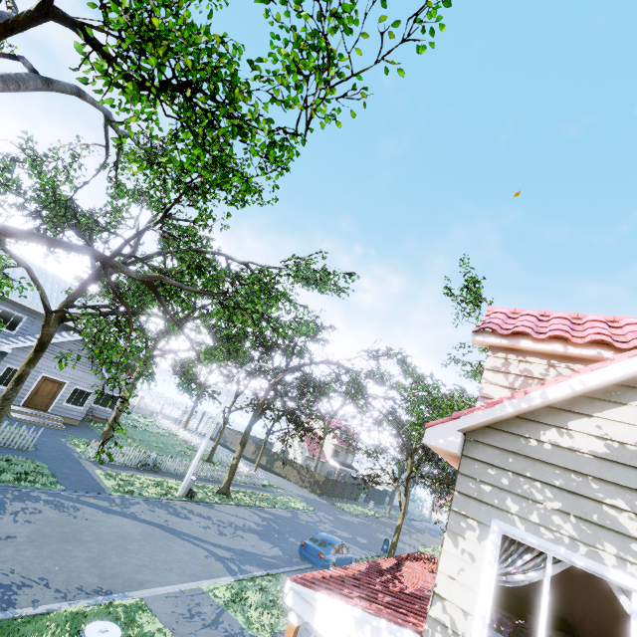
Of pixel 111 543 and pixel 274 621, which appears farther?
pixel 111 543

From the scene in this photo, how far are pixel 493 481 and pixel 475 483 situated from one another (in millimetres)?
234

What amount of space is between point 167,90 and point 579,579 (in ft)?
38.3

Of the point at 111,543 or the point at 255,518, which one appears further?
the point at 255,518

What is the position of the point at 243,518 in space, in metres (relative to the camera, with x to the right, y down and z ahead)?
(-4.56, 12.12, 19.34)

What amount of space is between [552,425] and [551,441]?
0.72ft

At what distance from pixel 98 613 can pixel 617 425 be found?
11.4 metres

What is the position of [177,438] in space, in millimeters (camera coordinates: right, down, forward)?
(-15449, 13156, 34938)

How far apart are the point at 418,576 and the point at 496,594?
152 centimetres

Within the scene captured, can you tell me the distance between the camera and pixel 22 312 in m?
22.2

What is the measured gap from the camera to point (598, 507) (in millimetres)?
3768

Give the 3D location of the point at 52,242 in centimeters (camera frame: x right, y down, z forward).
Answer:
(-472, -135, 564)

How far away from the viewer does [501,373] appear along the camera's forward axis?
539 cm

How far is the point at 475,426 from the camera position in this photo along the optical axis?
4660 millimetres

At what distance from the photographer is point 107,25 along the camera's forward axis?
5199 millimetres

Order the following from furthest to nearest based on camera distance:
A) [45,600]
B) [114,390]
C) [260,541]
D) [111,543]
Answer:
[114,390] → [260,541] → [111,543] → [45,600]

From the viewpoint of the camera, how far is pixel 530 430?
14.6ft

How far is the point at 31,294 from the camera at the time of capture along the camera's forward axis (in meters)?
22.9

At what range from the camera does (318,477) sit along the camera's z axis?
39.2 meters

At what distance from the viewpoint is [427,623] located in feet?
13.1

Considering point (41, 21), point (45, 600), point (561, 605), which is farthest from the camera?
point (45, 600)

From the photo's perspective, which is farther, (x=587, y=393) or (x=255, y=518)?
(x=255, y=518)

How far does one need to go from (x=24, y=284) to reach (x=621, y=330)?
32123mm
